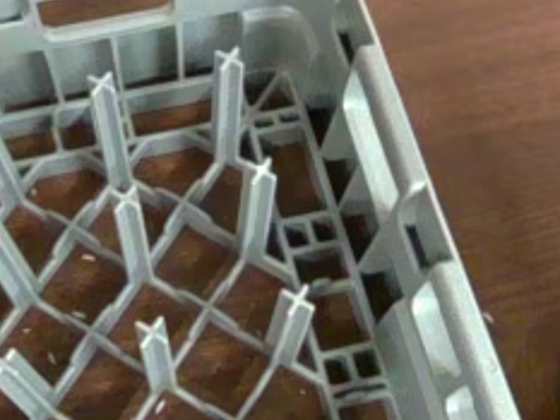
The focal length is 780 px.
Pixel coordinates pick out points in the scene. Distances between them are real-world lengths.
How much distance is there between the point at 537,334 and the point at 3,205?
263 millimetres

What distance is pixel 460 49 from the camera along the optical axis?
0.454 metres

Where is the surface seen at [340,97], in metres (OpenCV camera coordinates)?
(0.026, -0.050, 0.357)

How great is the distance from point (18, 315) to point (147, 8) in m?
0.159

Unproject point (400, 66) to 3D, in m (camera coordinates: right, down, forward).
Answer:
(0.065, -0.079, 0.446)

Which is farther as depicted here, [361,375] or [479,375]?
[361,375]

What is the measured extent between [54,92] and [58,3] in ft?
0.163

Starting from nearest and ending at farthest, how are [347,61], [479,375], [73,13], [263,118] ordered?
[479,375] < [347,61] < [73,13] < [263,118]

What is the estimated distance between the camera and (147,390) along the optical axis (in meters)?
0.343

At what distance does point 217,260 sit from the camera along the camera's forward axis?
0.372 m

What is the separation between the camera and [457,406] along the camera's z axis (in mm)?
287

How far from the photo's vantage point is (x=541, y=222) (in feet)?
1.342

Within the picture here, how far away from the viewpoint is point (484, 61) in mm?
451

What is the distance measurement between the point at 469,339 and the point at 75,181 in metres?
0.211

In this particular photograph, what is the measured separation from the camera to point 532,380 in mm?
371

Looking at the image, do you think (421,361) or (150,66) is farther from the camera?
(150,66)

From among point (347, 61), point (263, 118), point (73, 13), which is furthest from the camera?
point (263, 118)

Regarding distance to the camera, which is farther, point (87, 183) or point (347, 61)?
point (87, 183)

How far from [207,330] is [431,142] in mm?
159

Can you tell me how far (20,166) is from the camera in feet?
1.255

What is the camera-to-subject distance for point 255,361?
35.3cm

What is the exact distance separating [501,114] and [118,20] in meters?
0.209

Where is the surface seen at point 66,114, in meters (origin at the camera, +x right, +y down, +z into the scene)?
(-0.111, -0.050, 0.398)
